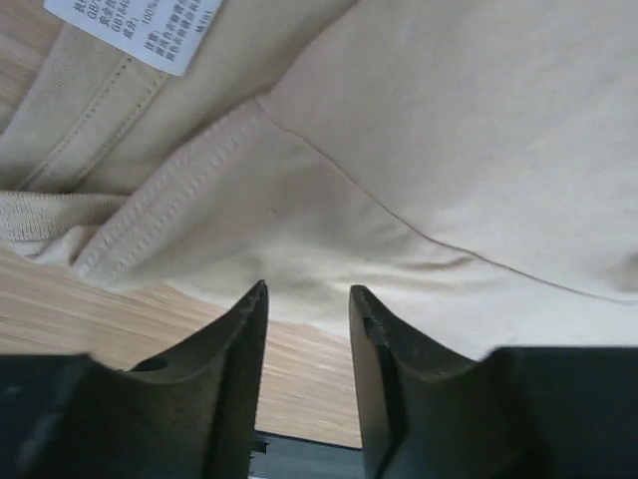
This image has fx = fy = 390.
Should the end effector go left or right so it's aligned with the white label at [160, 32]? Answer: left
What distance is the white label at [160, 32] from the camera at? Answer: 0.092 meters
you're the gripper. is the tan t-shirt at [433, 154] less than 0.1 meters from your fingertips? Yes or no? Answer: yes
